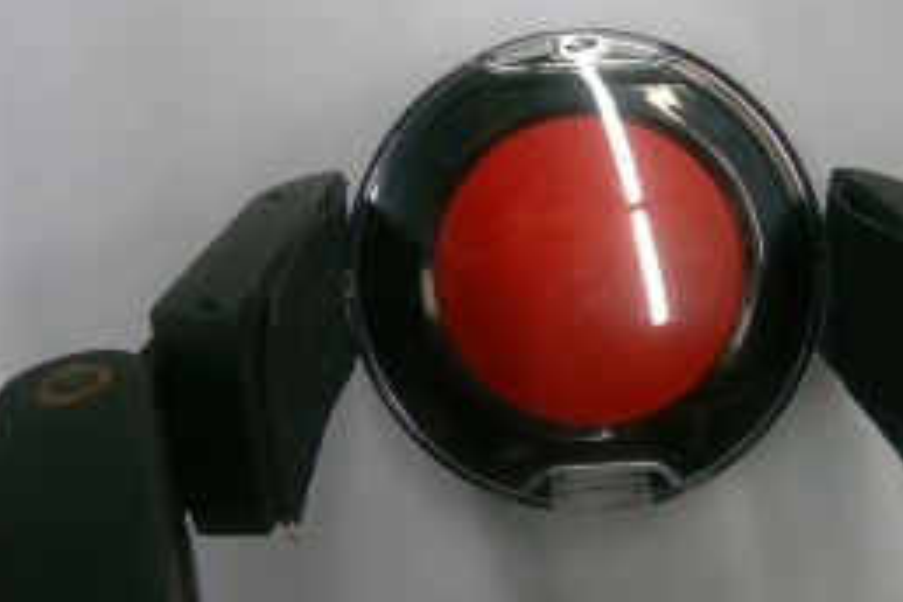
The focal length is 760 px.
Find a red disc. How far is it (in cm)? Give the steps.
Pixel: (589, 271)
Endpoints: (434, 242), (739, 303)
Apparent span = √((739 − 434)² + (303 − 242)²) = 311 px
Physical span ≈ 3.5 cm
Depth = focal length × physical span ÷ apparent span = 760 × 3.5 ÷ 311 = 8.6 cm
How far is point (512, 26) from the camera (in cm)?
11.2
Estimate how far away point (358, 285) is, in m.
0.089
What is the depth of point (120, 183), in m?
0.110
